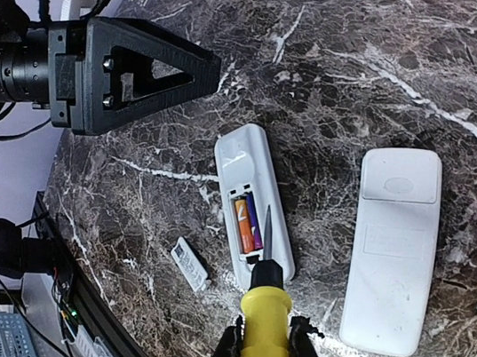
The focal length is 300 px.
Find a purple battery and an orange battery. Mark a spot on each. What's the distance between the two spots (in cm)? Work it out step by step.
Purple battery: pixel (251, 209), depth ~ 23.2 cm
Orange battery: pixel (243, 224), depth ~ 23.4 cm
Difference across the image ~ 1.3 cm
Depth difference = 23.4 - 23.2 = 0.2 cm
Straight-line distance = sqrt(difference across the image**2 + depth difference**2) = sqrt(1.3**2 + 0.2**2) = 1.3 cm
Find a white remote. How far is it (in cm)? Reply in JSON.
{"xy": [393, 250], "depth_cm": 17.3}
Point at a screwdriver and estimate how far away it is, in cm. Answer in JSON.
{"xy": [266, 305], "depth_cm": 9.8}
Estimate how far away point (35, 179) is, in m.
0.562
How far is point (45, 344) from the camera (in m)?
0.461
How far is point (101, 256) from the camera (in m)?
0.369
